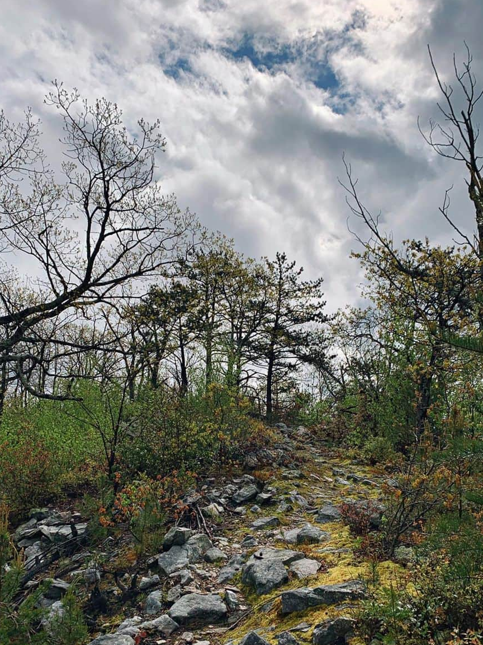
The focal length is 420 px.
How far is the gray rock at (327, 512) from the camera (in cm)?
603.9
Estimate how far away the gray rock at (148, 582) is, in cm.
464.5
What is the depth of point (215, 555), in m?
5.10
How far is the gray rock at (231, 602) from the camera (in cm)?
405.1
